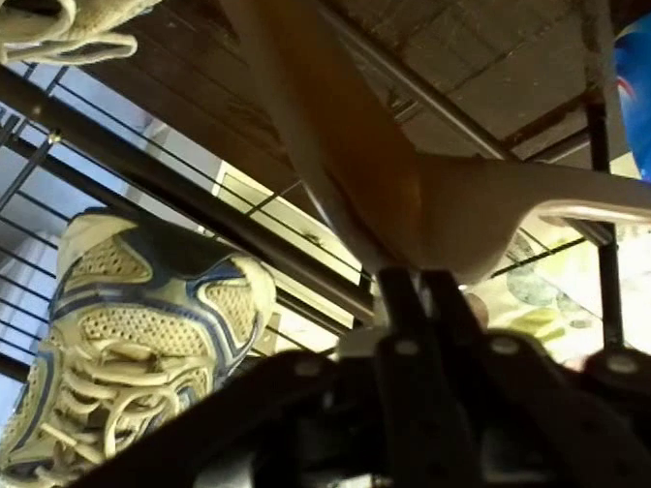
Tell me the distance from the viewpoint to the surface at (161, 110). 0.688 m
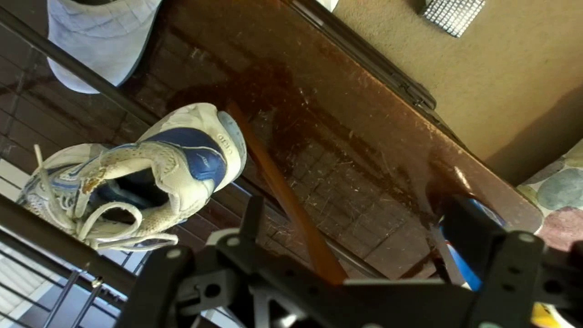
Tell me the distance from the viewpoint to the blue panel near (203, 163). 0.268 m
